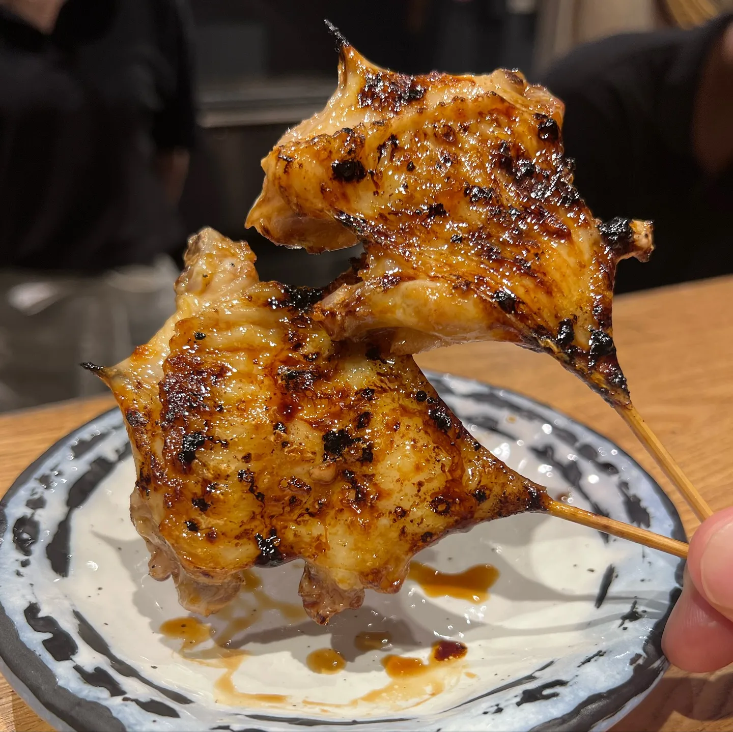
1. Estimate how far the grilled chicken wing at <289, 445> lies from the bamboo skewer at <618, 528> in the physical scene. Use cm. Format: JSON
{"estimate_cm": 8.2}
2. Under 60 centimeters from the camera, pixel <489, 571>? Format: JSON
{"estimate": true}
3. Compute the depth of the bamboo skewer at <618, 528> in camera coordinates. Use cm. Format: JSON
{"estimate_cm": 24.2}
